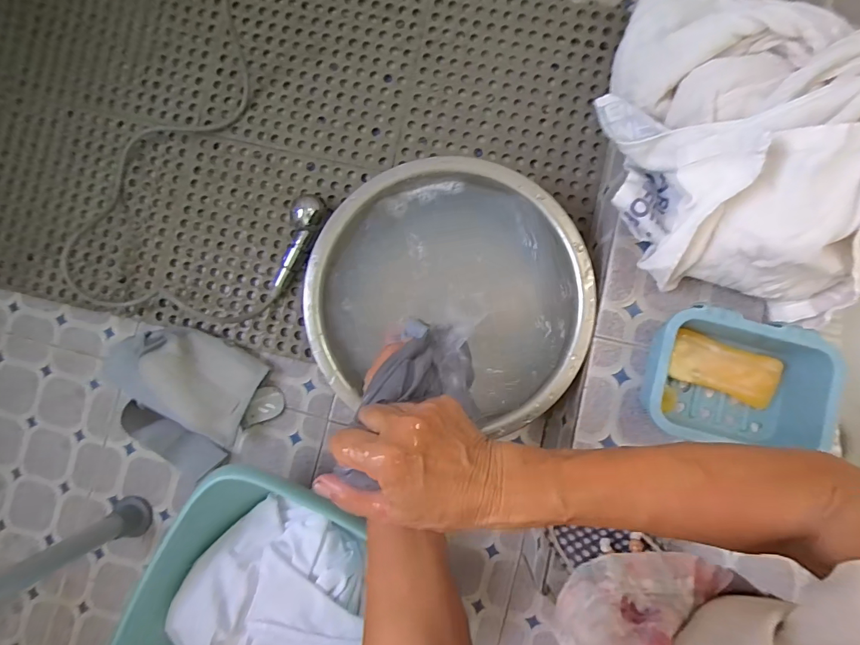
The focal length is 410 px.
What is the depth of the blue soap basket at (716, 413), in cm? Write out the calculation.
Edges: (643, 378), (843, 378)
True span ≈ 20.5 cm
Apparent span = 843 − 643 = 200 px
Depth = focal length × true span / apparent span = 410 × 20.5 / 200 = 42.0 cm
